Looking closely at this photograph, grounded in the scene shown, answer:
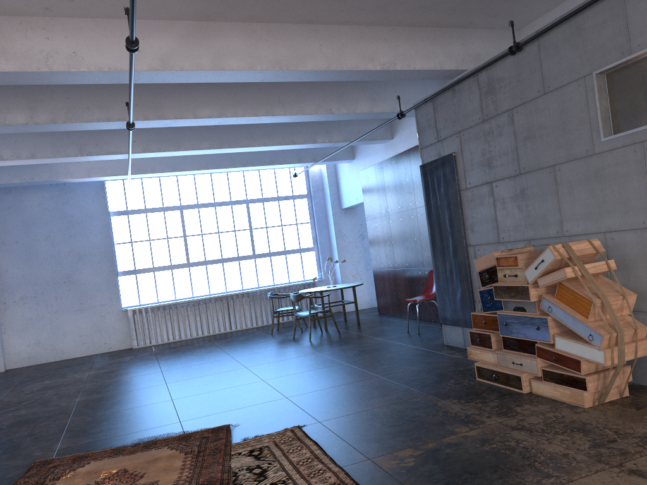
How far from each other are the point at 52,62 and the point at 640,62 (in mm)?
5136

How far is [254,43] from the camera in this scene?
230 inches

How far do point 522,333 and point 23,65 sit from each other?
5.11 m

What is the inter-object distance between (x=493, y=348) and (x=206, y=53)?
4.14 meters

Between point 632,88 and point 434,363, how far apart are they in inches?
143

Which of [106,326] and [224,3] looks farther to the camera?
[106,326]

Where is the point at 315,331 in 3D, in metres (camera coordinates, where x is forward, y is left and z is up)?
(10.80, 0.61, -1.49)

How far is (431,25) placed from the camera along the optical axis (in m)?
6.58

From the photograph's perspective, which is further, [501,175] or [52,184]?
[52,184]

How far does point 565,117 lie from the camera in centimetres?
522

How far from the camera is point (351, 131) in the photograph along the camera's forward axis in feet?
34.0

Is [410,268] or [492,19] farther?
[410,268]

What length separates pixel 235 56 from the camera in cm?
577

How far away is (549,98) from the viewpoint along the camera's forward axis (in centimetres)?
537

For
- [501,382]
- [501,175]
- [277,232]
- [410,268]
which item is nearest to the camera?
[501,382]

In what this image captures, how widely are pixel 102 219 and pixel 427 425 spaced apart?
32.2 ft

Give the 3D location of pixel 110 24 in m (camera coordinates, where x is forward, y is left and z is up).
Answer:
(5.34, 2.26, 2.20)

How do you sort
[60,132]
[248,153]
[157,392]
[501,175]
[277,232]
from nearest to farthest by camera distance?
[501,175] < [157,392] < [60,132] < [248,153] < [277,232]

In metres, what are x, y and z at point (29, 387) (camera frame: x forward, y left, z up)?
(8.80, 5.00, -2.09)

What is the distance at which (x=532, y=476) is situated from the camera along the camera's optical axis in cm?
332

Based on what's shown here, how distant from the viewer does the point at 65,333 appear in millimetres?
11685

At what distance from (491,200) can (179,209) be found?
8.36 m

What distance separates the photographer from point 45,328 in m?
11.6
